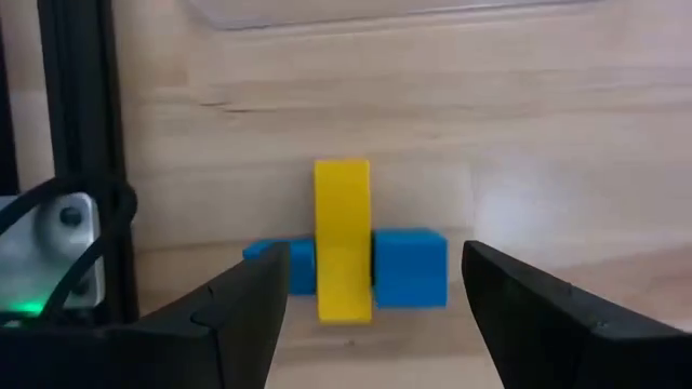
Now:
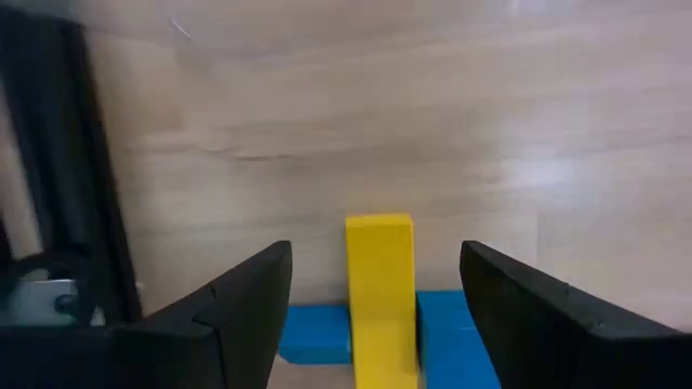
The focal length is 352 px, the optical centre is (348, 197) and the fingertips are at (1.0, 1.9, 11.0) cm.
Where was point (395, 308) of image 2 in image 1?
[354, 241]
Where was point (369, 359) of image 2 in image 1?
[329, 279]
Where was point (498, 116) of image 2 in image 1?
[451, 85]
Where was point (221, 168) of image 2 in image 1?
[214, 118]
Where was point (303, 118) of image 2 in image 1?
[286, 80]
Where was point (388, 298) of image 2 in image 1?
[348, 233]
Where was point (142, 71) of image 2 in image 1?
[157, 36]
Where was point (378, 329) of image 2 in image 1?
[339, 258]
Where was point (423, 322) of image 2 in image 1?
[377, 254]
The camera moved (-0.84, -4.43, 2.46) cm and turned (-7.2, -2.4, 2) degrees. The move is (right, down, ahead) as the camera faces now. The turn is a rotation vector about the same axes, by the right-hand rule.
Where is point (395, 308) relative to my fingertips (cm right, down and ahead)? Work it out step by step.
In image 1: (354, 241)
Lens distortion: small
With the camera's turn undone = (354, 241) rotated by (7.2, 2.4, -2) degrees = (369, 196)
Parallax in y = 196 - 308 = -112 px
Pixels from centre = 196 - 197 = -1 px
Depth = (focal length × move down - pixels from centre × move ahead) / parallax = (352 × (-4.43) - (-1) × 2.46) / (-112) = (-1559.36 - (-2.46)) / (-112) = -1556.9 / (-112) = 13.9 cm
Right of the camera = (x - centre x) × depth / focal length = (395 - 348) × 13.9 / 352 = 1.9 cm
Down from the camera = (y - centre y) × depth / focal length = (308 - 197) × 13.9 / 352 = 4.4 cm
From the fingertips = (right, down, depth) - fingertips = (1.9, 4.4, 13.9) - (1.0, 1.9, 11.0) = (0.9, 2.5, 2.9) cm
Between the fingers? no
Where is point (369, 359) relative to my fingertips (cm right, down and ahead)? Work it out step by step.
In image 1: (329, 279)
Lens distortion: small
With the camera's turn undone = (329, 279) rotated by (7.2, 2.4, -2) degrees = (346, 234)
Parallax in y = 234 - 359 = -125 px
Pixels from centre = 234 - 197 = 37 px
Depth = (focal length × move down - pixels from centre × move ahead) / parallax = (352 × (-4.43) - 37 × 2.46) / (-125) = (-1559.36 - 91.02) / (-125) = -1650.38 / (-125) = 13.2 cm
Right of the camera = (x - centre x) × depth / focal length = (369 - 348) × 13.2 / 352 = 0.8 cm
Down from the camera = (y - centre y) × depth / focal length = (359 - 197) × 13.2 / 352 = 6.1 cm
From the fingertips = (right, down, depth) - fingertips = (0.8, 6.1, 13.2) - (1.0, 1.9, 11.0) = (-0.2, 4.2, 2.2) cm
Between the fingers? no
